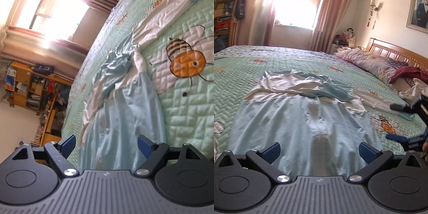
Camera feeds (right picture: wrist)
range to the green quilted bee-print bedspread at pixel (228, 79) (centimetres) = 41.5
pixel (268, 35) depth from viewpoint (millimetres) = 1894
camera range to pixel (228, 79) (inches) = 16.1
